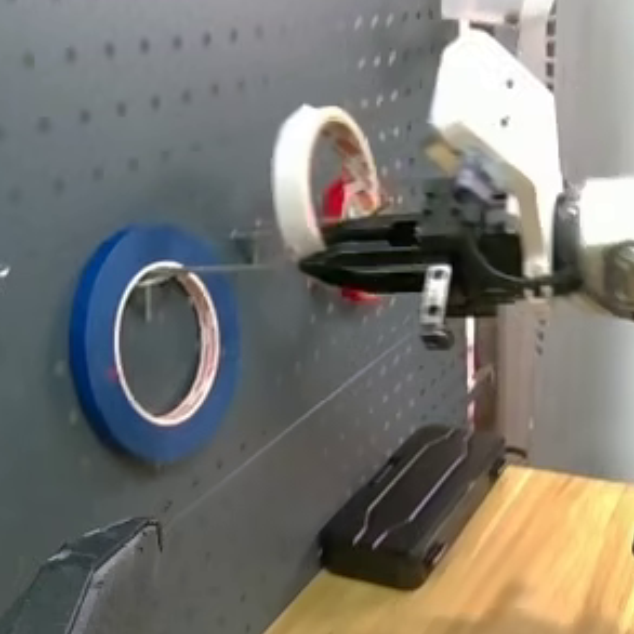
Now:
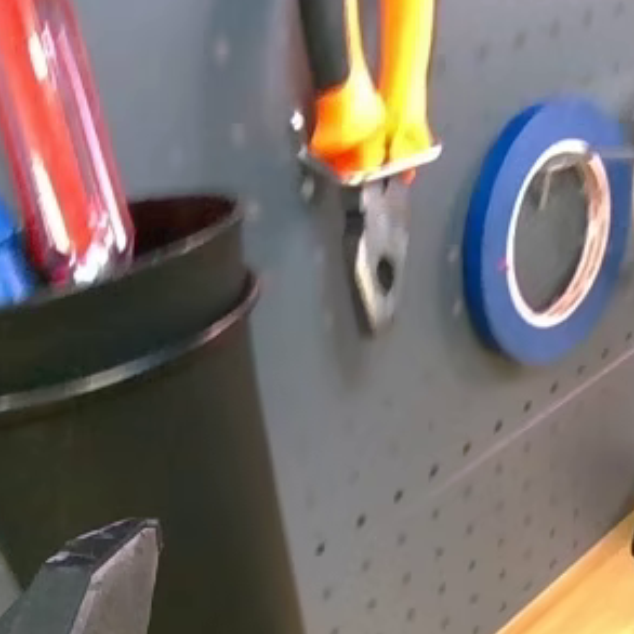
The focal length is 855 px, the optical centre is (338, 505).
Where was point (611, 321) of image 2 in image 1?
[243, 417]
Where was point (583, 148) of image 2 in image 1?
[178, 264]
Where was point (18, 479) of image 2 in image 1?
out of view
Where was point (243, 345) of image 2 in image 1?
out of view
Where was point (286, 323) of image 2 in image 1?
out of view
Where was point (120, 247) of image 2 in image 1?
out of view
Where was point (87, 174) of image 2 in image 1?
out of view
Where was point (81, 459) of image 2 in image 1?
out of view
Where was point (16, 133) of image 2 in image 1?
out of view
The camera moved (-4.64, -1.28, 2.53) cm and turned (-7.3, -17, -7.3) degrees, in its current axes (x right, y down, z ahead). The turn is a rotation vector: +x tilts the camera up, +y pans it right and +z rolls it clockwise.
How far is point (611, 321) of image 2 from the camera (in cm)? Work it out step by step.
In image 1: (243, 417)
Lens distortion: small
With the camera's turn undone = (243, 417) rotated by (7.3, 17, 7.3) degrees = (519, 307)
Shift in x = 519 - 611 = -92 px
Pixels from centre = 519 - 338 = 181 px
Depth = (focal length · move right - pixels from centre · move ahead) / shift = (855 · (-4.64) - 181 · 2.53) / (-92) = (-3967.2 - 457.93) / (-92) = -4425.13 / (-92) = 48.1 cm
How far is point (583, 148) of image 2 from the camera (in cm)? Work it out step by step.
In image 1: (178, 264)
Lens distortion: small
With the camera's turn undone = (178, 264) rotated by (7.3, 17, 7.3) degrees = (473, 140)
Shift in x = 473 - 583 = -110 px
Pixels from centre = 473 - 338 = 135 px
Depth = (focal length · move right - pixels from centre · move ahead) / shift = (855 · (-4.64) - 135 · 2.53) / (-110) = (-3967.2 - 341.55) / (-110) = -4308.75 / (-110) = 39.2 cm
